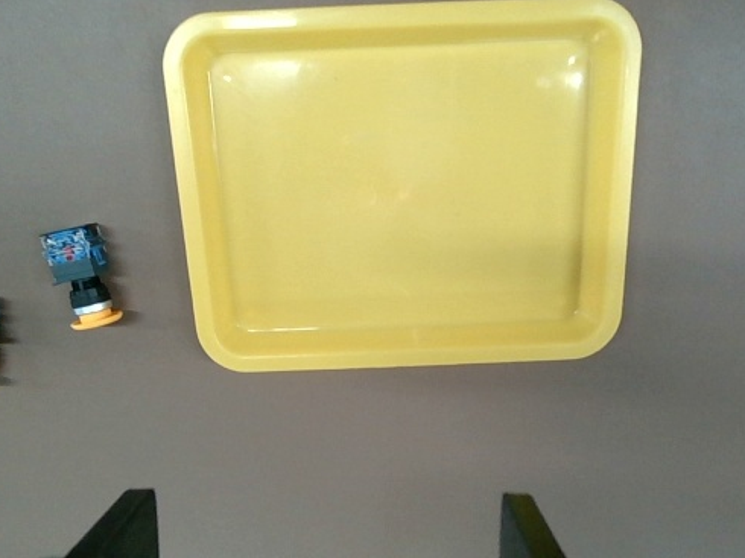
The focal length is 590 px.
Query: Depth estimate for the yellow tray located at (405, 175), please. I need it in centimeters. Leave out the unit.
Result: 45.5
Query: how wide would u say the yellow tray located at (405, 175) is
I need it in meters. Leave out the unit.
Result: 0.332
